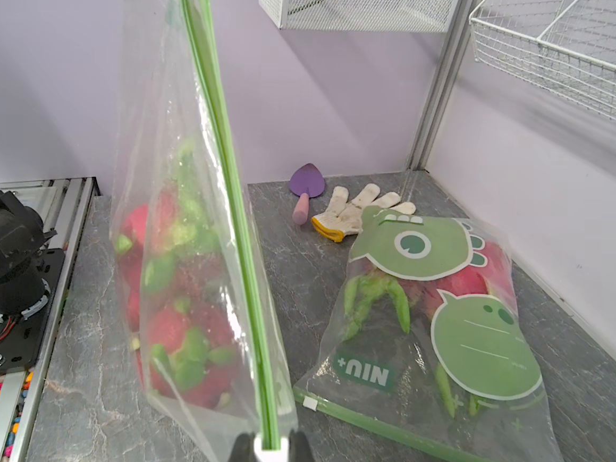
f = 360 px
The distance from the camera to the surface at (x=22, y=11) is 51 cm.
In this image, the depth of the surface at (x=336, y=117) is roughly 77 cm.
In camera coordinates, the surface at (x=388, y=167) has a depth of 88 cm.
